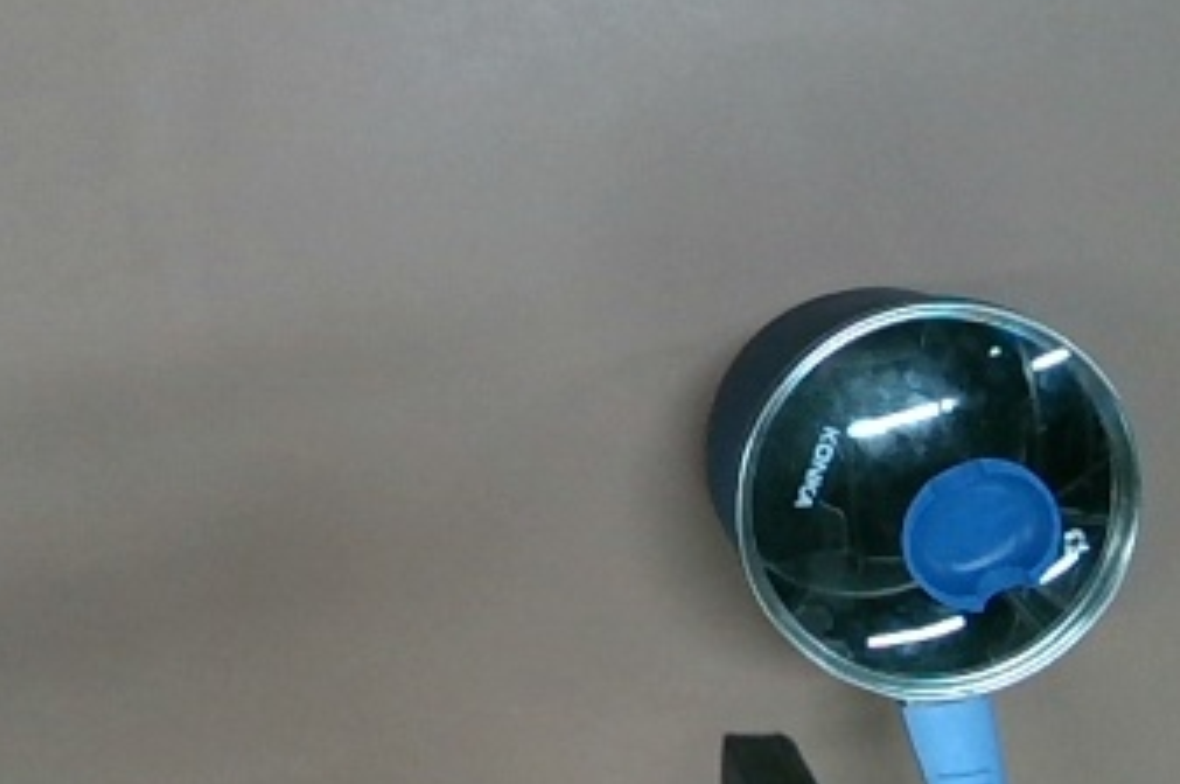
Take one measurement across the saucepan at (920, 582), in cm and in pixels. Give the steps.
True size ≈ 16.1 cm
Endpoints: (723, 518), (1079, 634)
Apparent size = √((1079 − 723)² + (634 − 518)²) = 374 px
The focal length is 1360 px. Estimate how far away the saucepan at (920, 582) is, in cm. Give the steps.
Depth = focal length × true size / apparent size = 1360 × 16.1 / 374 = 58.5 cm
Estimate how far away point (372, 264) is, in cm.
64.9
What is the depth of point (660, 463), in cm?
65.9
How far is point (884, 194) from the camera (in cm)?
64.4
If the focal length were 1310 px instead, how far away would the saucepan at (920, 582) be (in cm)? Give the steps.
Depth = focal length × true size / apparent size = 1310 × 16.1 / 374 = 56.4 cm
